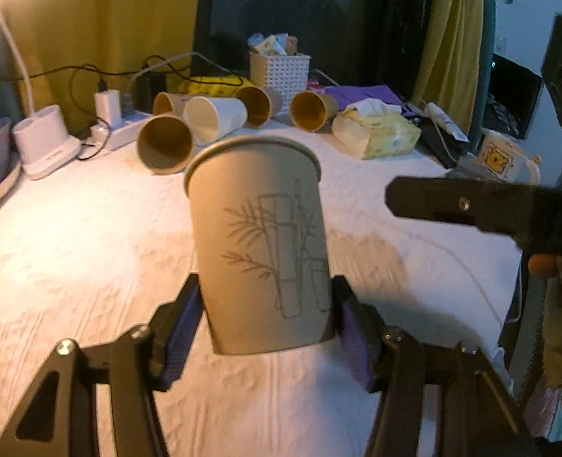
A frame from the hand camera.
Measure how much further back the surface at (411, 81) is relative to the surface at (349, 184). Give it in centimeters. 54.7 cm.
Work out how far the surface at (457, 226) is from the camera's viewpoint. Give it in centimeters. 27.9 cm.
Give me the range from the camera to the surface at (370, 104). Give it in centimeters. 36.6 cm.
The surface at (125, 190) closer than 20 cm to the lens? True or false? False.
